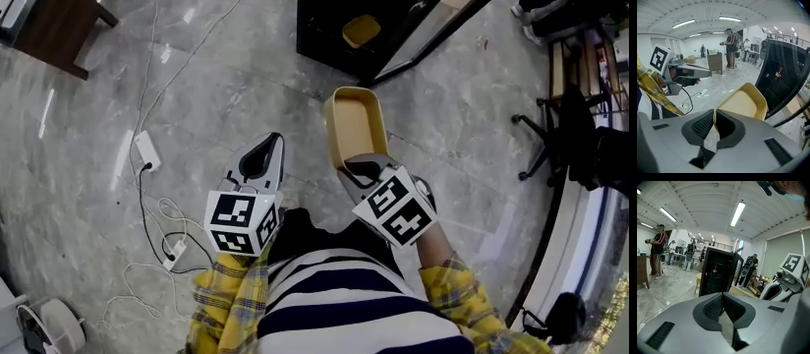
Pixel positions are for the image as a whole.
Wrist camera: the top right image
range offset the spot at pixel column 752, row 57 behind the spot at pixel column 704, row 91 ... 1.9 meters.
the spot at pixel column 677, row 84 depth ... 0.1 meters.
depth at the spot at pixel column 718, row 86 ... 1.3 meters.
the spot at pixel column 715, row 59 observed depth ... 1.3 meters.
